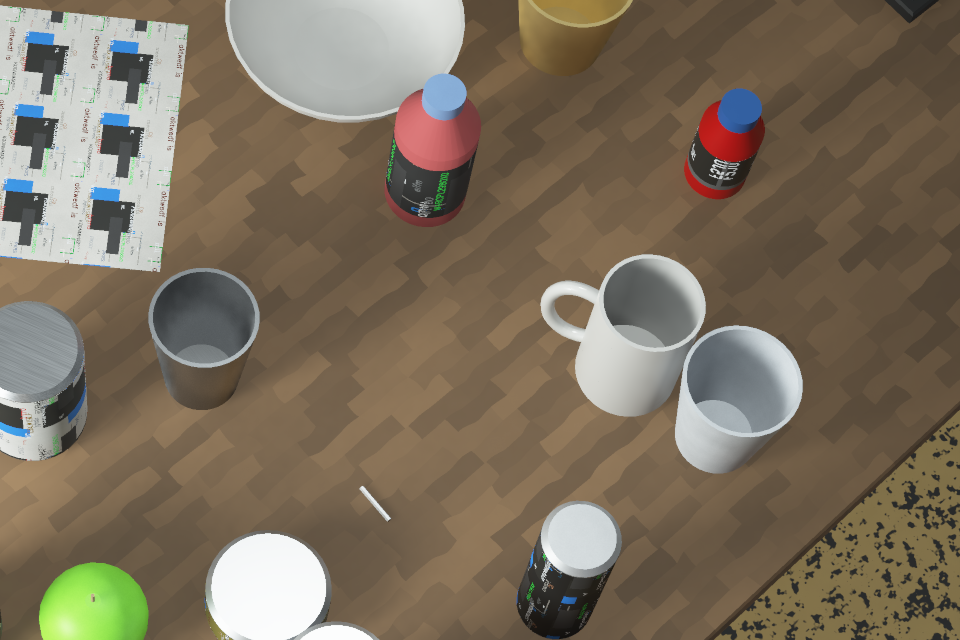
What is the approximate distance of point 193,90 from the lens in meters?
1.940

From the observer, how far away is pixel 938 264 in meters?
1.949

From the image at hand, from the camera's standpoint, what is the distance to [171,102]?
1934 mm

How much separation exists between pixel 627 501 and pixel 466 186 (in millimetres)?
259

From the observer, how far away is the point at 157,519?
1.791 m

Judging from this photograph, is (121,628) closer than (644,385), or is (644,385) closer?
(121,628)

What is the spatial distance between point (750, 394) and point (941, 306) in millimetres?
183

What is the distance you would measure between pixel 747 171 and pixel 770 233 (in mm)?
52

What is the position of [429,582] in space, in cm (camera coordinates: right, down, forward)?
(-3.5, 18.2, 179.4)

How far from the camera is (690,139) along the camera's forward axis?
1.972 metres

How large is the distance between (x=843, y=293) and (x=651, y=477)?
0.215 meters

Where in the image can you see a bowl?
[345, 51]

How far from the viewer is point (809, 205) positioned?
195.9cm

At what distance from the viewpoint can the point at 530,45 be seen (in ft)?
6.425

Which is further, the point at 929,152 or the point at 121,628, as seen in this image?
the point at 929,152

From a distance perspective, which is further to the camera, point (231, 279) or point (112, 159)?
point (112, 159)

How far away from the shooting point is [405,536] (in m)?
1.807

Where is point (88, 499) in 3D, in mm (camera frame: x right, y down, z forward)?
(-271, 124, 1792)

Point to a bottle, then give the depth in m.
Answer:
[432,153], 1.820 m
